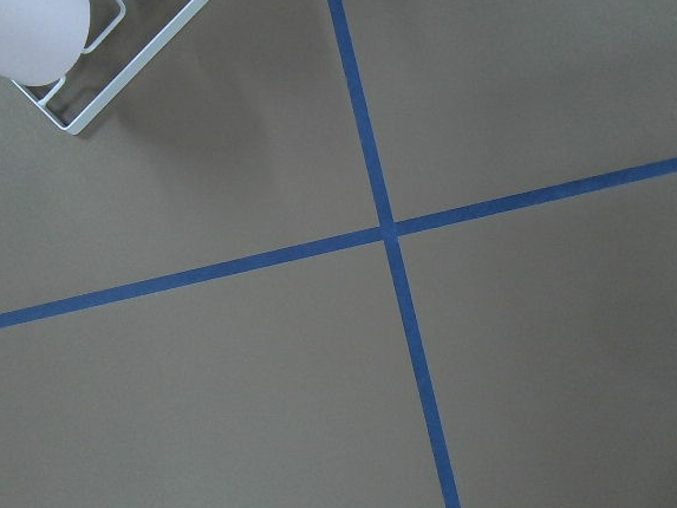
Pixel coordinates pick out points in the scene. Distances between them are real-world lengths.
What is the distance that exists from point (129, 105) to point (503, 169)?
269 mm

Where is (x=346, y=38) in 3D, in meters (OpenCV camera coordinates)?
(0.006, -0.152, 0.390)

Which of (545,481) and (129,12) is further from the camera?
(129,12)

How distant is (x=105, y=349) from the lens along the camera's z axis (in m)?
0.388

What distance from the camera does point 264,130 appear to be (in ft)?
1.278

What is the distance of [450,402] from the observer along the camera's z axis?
14.82 inches

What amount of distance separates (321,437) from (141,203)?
209 millimetres

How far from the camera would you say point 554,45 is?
0.384 m

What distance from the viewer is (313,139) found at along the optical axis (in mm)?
388

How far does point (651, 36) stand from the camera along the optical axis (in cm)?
38.2

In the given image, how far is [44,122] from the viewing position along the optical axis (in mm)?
397

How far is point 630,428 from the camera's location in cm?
37.1

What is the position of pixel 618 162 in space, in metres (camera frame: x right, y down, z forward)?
(0.191, -0.062, 0.379)

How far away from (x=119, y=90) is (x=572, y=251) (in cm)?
33.8

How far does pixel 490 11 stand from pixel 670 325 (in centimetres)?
24.7

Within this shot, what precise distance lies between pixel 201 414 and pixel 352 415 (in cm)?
10.6

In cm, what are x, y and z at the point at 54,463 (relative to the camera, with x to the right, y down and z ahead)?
(-20.3, 15.0, 38.6)

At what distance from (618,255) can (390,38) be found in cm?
21.7

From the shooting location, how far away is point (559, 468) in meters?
0.372
